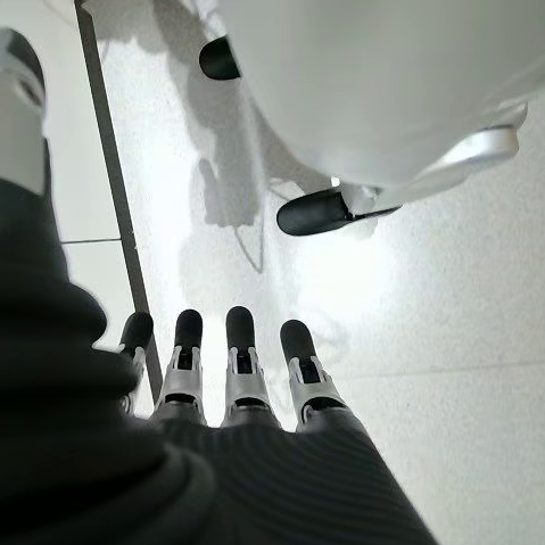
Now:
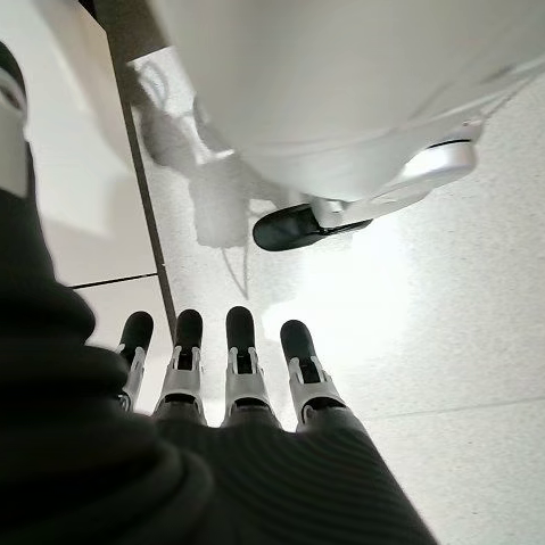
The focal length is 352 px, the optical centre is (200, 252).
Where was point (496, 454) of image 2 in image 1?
[434, 416]
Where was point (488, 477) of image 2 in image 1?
[425, 436]
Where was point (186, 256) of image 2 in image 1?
[159, 224]
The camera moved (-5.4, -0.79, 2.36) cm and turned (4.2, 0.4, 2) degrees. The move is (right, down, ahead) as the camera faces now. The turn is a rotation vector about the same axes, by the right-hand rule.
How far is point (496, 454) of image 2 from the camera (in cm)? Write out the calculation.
In image 1: (434, 416)
Lens distortion: too large to triangulate
Depth ≈ 49.5 cm
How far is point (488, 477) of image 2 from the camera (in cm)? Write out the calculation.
In image 1: (425, 436)
Lens distortion: too large to triangulate
Depth ≈ 49.5 cm
